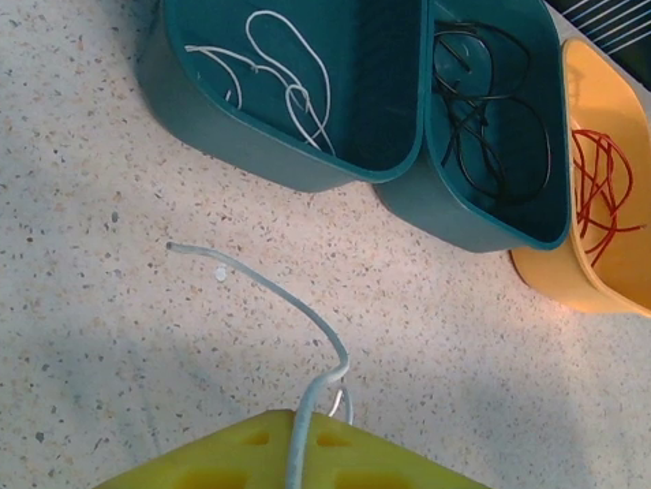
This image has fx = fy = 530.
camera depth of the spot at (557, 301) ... 0.483 m.
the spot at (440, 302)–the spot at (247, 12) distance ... 0.241 m.
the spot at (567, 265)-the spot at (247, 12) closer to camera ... The spot at (247, 12).
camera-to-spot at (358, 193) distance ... 0.370 m.
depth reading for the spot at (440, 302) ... 0.398 m.
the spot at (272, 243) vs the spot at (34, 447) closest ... The spot at (34, 447).
